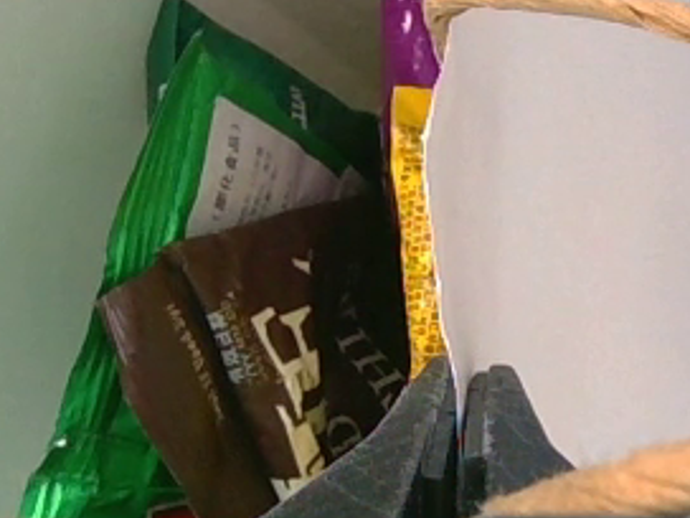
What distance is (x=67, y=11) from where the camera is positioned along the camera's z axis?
281 millimetres

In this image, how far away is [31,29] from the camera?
279 mm

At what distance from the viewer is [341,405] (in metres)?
0.25

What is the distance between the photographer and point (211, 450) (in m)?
0.24

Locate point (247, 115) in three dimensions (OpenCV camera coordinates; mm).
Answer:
(-25, -39, 276)

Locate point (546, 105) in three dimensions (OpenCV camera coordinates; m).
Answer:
(0.034, -0.026, 0.166)

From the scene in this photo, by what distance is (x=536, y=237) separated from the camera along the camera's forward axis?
0.524ft

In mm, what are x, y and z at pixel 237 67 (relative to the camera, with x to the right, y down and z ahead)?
(-28, -52, 282)

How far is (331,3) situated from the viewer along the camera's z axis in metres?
0.29

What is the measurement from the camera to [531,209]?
15.9cm

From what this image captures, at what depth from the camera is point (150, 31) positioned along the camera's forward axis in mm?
293

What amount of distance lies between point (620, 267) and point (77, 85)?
0.560 feet

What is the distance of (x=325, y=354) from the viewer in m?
0.25
